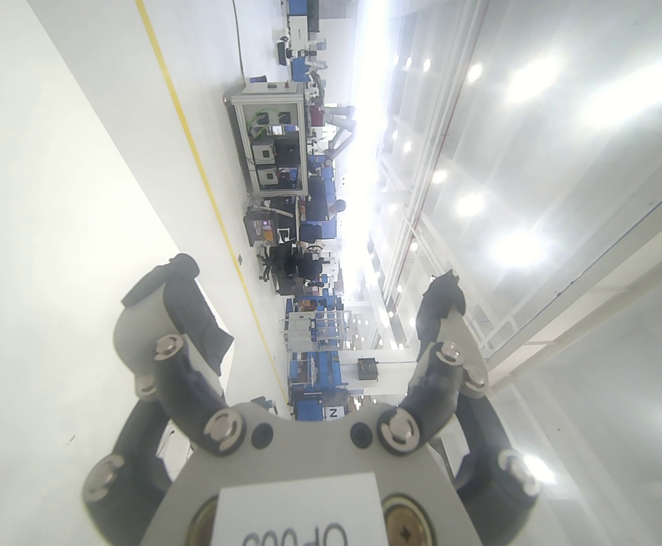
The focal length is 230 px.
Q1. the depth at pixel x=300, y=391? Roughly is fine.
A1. 6.3 metres

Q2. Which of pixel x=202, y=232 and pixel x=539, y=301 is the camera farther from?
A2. pixel x=539, y=301

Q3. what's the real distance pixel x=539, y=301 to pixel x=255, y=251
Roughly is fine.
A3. 5.3 metres

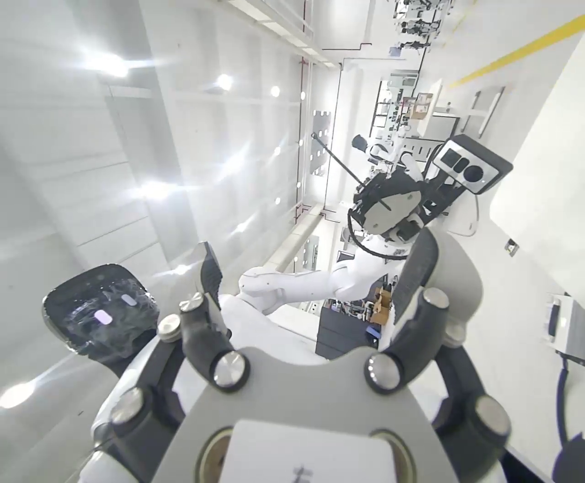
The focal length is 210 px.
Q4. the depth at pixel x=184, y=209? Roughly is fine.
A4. 5.1 metres

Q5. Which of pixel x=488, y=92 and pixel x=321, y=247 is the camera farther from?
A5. pixel x=321, y=247

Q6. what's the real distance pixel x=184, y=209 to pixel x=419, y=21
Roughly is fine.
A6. 8.0 metres

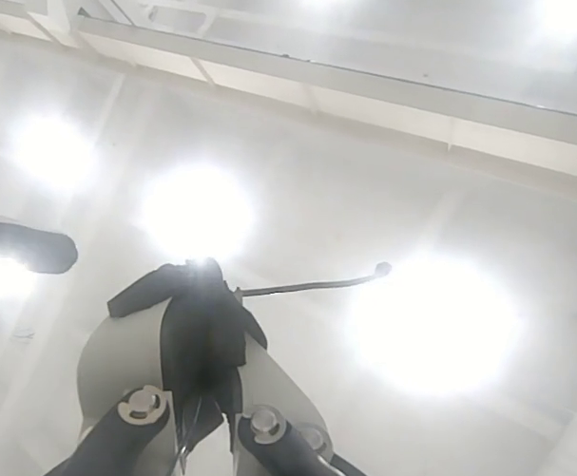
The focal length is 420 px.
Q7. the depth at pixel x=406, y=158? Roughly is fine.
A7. 5.7 metres

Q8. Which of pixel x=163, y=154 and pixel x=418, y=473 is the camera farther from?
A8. pixel x=163, y=154

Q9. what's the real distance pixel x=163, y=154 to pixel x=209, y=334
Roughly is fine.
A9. 6.0 metres

